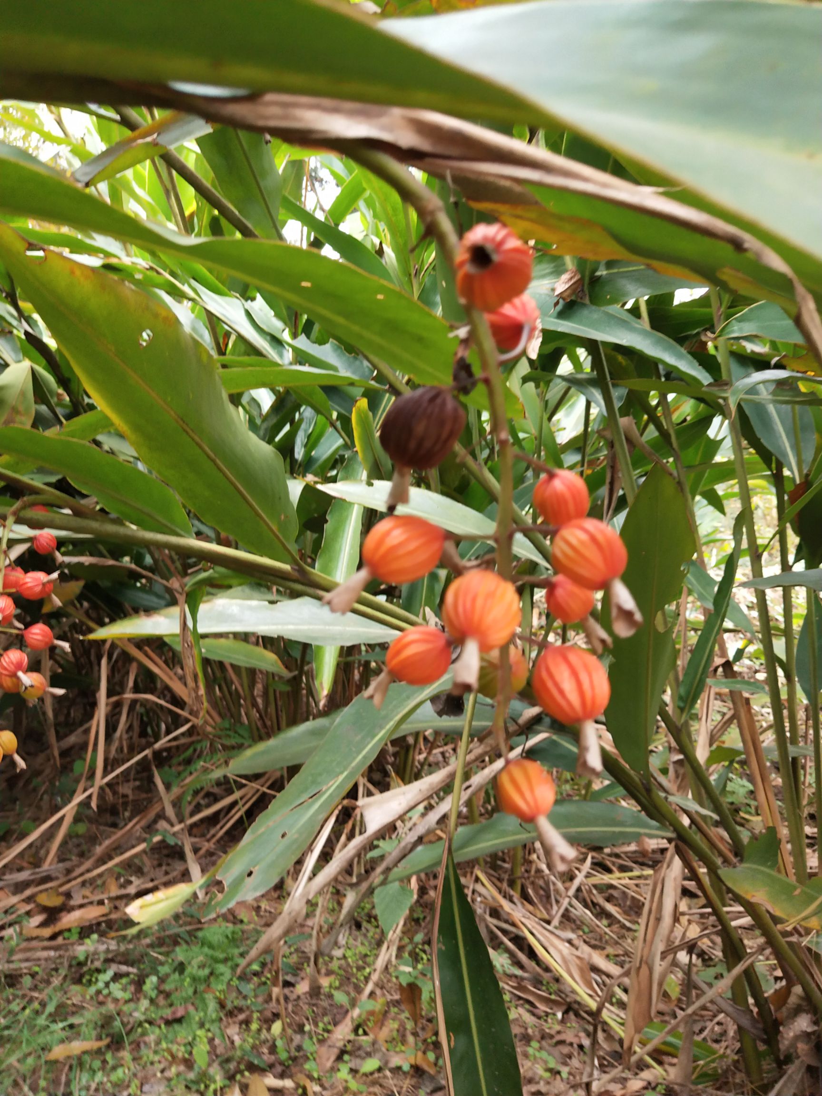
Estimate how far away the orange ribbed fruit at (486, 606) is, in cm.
18.3
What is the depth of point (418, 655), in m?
0.202
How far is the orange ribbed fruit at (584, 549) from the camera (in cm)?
19.9
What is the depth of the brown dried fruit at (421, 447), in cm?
17.9
